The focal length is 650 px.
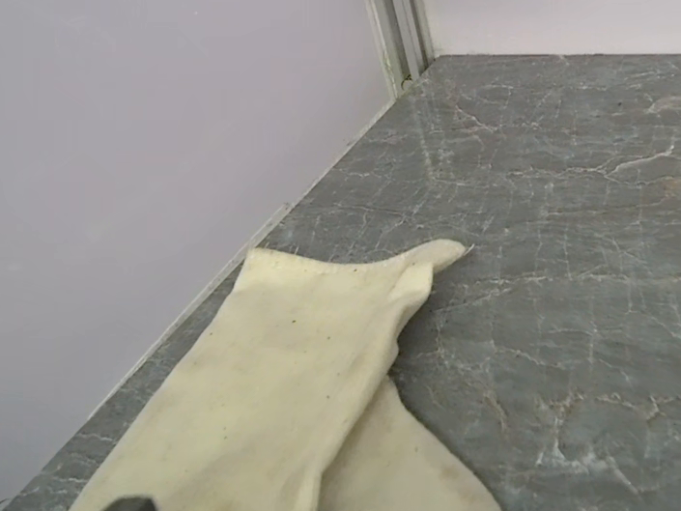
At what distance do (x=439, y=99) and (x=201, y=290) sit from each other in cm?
20.6

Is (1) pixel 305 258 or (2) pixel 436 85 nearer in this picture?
(1) pixel 305 258

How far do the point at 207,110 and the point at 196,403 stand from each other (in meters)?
0.192

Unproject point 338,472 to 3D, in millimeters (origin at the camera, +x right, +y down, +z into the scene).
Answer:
(2, 65, 226)

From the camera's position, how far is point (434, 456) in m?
0.232

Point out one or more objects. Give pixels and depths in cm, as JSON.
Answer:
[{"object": "cream glove", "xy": [270, 397], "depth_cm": 29.3}]

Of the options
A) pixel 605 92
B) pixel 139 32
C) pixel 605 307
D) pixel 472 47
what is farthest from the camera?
pixel 472 47

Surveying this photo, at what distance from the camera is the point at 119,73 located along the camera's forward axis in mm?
379

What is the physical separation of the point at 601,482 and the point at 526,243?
0.128m

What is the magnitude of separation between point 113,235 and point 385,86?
270 mm

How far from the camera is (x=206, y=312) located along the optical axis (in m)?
0.362

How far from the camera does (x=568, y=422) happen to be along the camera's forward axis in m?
0.240

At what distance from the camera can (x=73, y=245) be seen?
0.373m

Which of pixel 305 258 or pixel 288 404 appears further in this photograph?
pixel 305 258

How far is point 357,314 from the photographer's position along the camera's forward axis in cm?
31.4

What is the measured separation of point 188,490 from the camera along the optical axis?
0.267m

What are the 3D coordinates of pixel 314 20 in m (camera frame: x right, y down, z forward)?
(-0.017, -0.166, 0.488)

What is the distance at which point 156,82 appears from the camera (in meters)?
0.396
